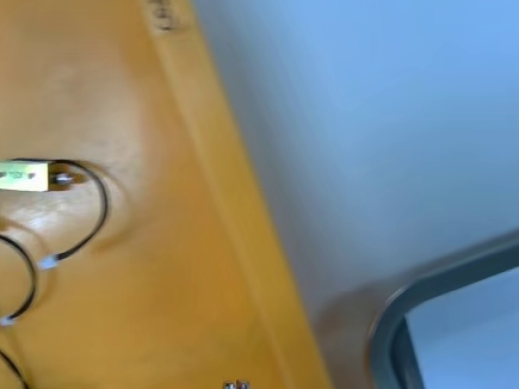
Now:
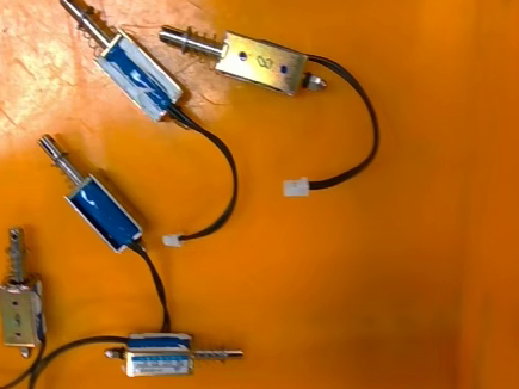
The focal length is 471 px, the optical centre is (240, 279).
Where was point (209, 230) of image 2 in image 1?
[24, 307]
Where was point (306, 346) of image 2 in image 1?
[147, 384]
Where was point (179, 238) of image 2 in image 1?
[9, 317]
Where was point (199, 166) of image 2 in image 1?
[12, 259]
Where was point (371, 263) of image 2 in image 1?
[173, 302]
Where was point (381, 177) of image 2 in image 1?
[153, 232]
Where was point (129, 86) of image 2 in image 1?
out of view
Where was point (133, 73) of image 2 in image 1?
out of view
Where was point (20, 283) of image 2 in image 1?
out of view
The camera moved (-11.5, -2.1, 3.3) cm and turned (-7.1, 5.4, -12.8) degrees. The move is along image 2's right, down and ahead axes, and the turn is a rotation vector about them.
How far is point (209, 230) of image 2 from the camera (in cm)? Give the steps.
In image 1: (24, 307)
Lens distortion: small
Without the rotation = (24, 307) rotated by (7.1, -5.4, 12.8) degrees = (-28, 192)
Disparity in x = -28 - 209 = -237 px
Pixels from centre = -28 - 240 = -268 px
Depth = (focal length · move right - pixels from centre · move ahead) / disparity = (471 · (-11.5) - (-268) · 3.3) / (-237) = (-5416.5 - (-884.4)) / (-237) = -4532.1 / (-237) = 19.1 cm
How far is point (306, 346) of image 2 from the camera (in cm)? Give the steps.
In image 1: (147, 384)
Lens distortion: small
Without the rotation = (147, 384) rotated by (7.1, -5.4, 12.8) degrees = (87, 298)
Disparity in x = 87 - 306 = -219 px
Pixels from centre = 87 - 240 = -153 px
Depth = (focal length · move right - pixels from centre · move ahead) / disparity = (471 · (-11.5) - (-153) · 3.3) / (-219) = (-5416.5 - (-504.9)) / (-219) = -4911.6 / (-219) = 22.4 cm
